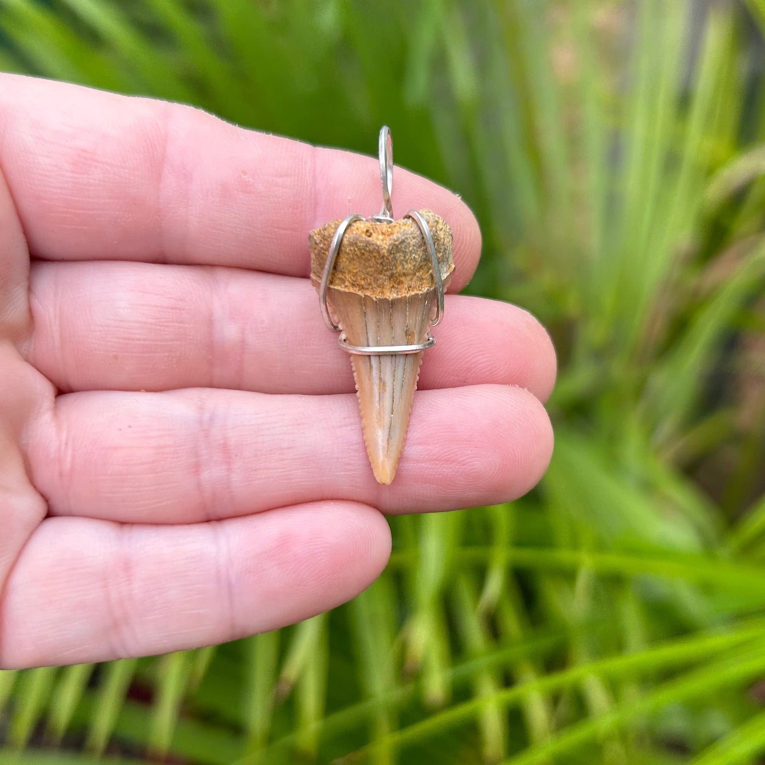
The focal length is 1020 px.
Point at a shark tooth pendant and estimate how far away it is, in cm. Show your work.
Position in the image: (382, 307)
Edges: (382, 130), (385, 482)
Span in pixels = sqrt((385 - 382)**2 + (482 - 130)**2) = 352 px
Physical span ~ 4.9 cm
Distance = focal length * physical span / span in pixels = 1020 * 4.9 / 352 = 14.2 cm
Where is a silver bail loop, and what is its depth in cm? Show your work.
Position in the image: (385, 173)
Edges: (385, 124), (386, 220)
Span in pixels = sqrt((386 - 385)**2 + (220 - 124)**2) = 96 px
Physical span ~ 1.3 cm
Distance = focal length * physical span / span in pixels = 1020 * 1.3 / 96 = 13.8 cm
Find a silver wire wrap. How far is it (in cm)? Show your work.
Position in the image: (383, 219)
Edges: (379, 354), (385, 124)
Span in pixels = sqrt((385 - 379)**2 + (354 - 124)**2) = 230 px
Physical span ~ 3.2 cm
Distance = focal length * physical span / span in pixels = 1020 * 3.2 / 230 = 14.2 cm
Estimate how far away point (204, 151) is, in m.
0.15
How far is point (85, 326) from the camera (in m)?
0.15
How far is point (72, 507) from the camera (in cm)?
14.4
